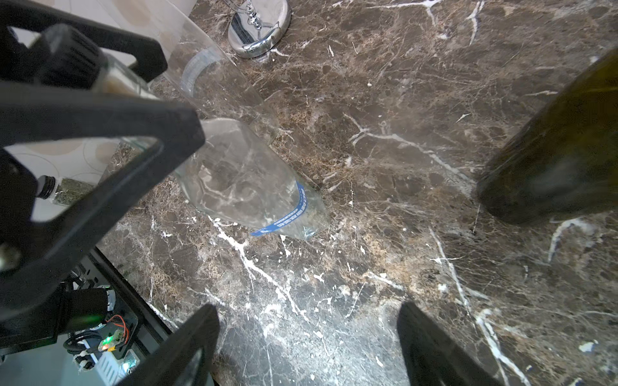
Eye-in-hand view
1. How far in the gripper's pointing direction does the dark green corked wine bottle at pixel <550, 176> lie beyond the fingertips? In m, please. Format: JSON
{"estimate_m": 0.073}
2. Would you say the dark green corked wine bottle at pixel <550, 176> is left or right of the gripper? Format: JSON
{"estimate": "right"}
